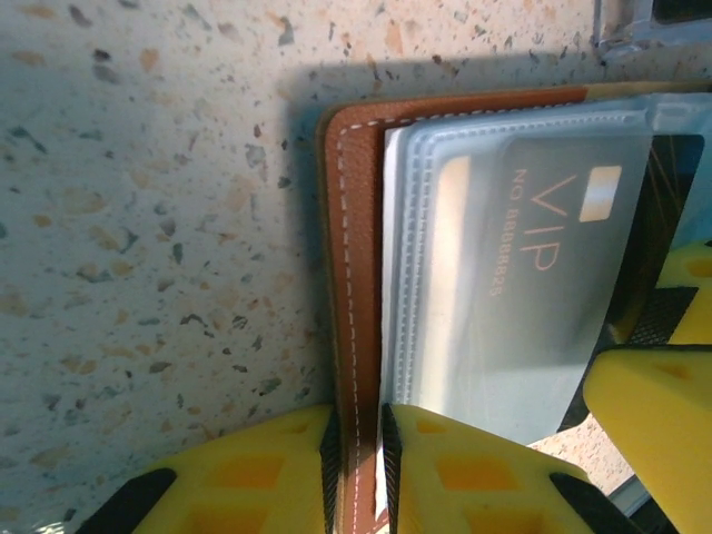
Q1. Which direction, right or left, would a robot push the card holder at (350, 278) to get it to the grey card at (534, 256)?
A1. Right

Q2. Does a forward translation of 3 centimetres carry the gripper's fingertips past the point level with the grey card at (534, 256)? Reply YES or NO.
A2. YES

